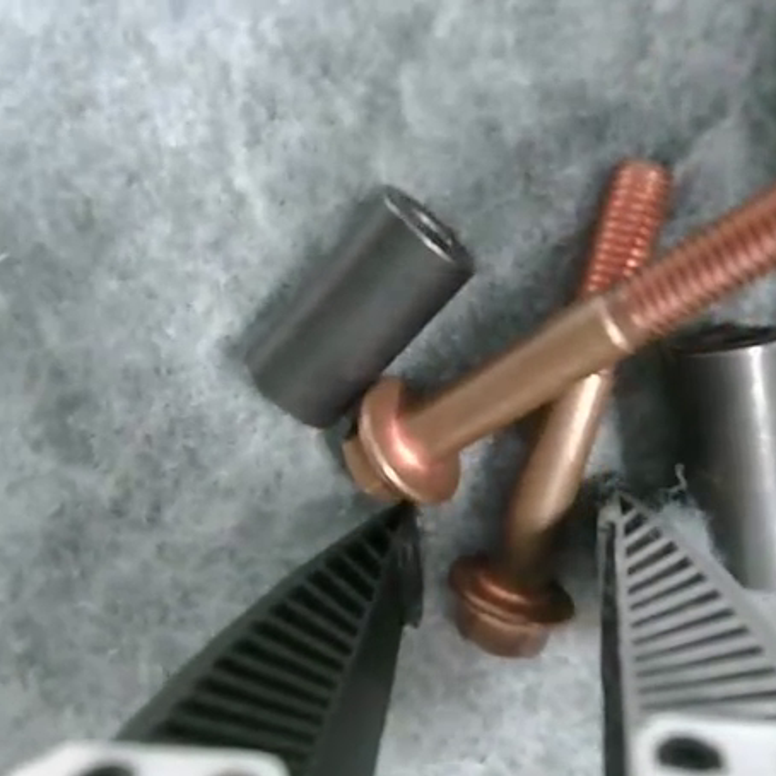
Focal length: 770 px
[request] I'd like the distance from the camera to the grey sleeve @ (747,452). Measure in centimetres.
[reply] around 9.7cm
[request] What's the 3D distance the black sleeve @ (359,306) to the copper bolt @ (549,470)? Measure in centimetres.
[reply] around 3.5cm
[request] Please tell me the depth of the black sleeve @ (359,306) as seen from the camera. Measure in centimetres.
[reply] around 10.8cm
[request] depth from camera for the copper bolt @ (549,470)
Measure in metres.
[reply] around 0.110m
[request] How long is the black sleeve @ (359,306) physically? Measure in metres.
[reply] around 0.036m
